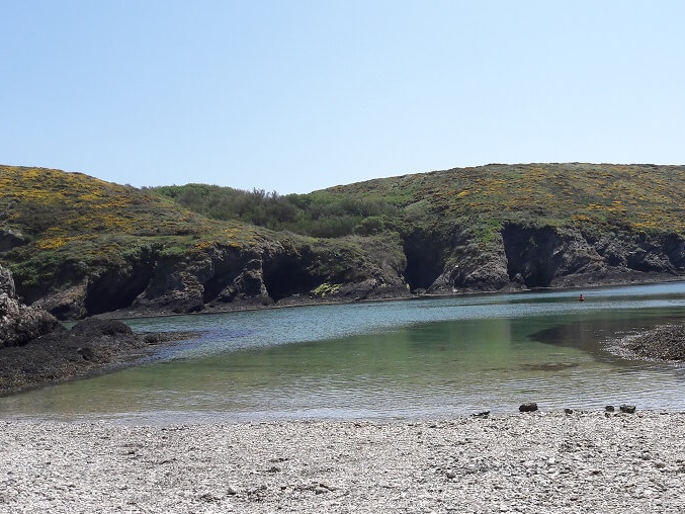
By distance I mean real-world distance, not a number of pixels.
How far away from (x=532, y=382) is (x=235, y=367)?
15.1 meters

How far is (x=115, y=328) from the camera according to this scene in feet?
153

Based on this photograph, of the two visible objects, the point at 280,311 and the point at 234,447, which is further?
the point at 280,311

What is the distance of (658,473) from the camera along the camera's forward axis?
1107 centimetres

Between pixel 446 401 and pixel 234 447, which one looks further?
pixel 446 401

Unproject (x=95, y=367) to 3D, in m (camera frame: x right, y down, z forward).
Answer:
(-12.47, 5.65, 35.93)

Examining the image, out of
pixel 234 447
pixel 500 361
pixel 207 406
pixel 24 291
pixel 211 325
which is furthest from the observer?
pixel 24 291

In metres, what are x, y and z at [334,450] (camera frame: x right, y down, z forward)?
(-0.17, 4.30, 15.16)

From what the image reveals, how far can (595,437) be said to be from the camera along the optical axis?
14041 millimetres

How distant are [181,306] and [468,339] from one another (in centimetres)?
4942

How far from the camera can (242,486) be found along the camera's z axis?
41.3 feet

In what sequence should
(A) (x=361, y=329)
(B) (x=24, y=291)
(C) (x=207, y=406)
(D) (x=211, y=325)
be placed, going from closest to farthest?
(C) (x=207, y=406)
(A) (x=361, y=329)
(D) (x=211, y=325)
(B) (x=24, y=291)

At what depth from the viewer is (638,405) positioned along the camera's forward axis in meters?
18.9

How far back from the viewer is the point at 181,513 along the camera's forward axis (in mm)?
10872

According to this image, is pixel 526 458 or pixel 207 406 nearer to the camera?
pixel 526 458

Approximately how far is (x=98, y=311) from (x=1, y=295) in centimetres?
4492

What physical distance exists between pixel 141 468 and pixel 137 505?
3.08m

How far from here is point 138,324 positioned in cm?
6787

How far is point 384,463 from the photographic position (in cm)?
1354

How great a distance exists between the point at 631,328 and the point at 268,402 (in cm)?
2478

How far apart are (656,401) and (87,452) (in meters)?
15.3

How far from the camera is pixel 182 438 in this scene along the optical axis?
58.1 feet

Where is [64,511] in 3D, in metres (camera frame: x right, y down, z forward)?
(-4.46, 4.11, 11.40)
